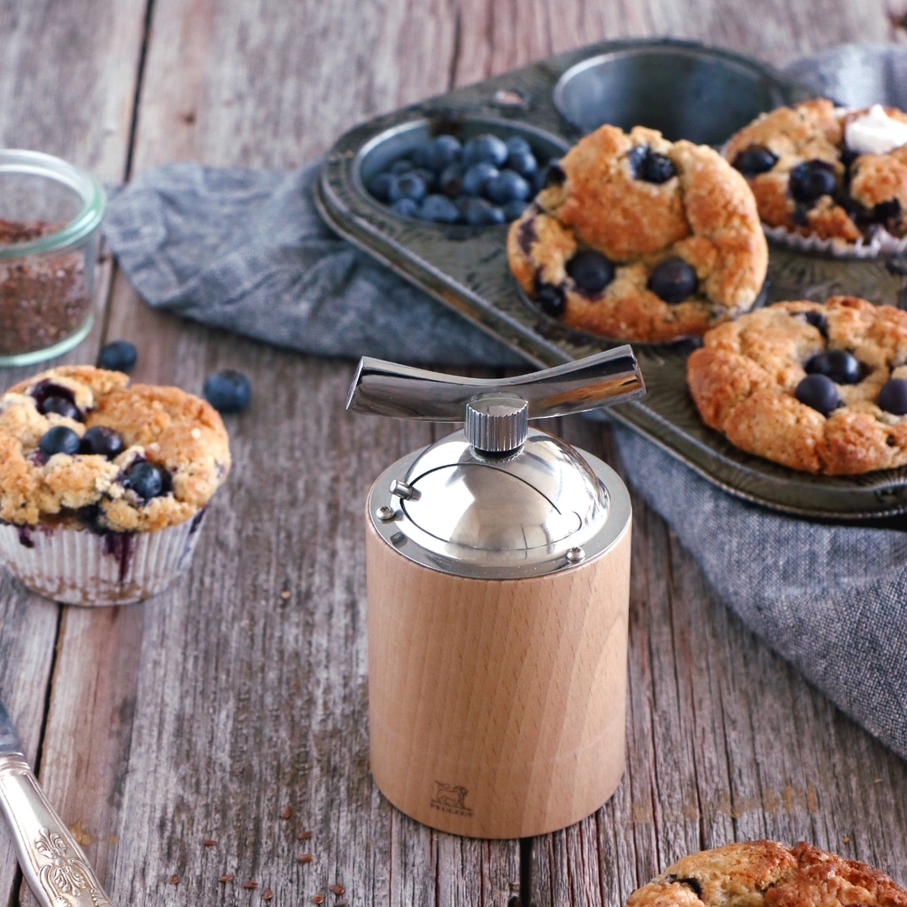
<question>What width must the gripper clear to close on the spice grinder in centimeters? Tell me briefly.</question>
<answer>About 6.0 cm, judging by the image.</answer>
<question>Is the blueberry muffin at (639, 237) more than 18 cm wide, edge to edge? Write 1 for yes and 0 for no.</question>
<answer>0</answer>
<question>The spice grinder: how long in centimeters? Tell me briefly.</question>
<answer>Best guess, 10.7 cm.</answer>
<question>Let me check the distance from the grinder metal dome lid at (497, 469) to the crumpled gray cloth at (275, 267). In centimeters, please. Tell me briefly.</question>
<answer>approx 21.9 cm</answer>
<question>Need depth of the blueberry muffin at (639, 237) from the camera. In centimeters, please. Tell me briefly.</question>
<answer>About 58.4 cm from the camera.</answer>
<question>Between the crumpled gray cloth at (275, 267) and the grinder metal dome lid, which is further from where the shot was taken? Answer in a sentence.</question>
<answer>The crumpled gray cloth is further away.</answer>
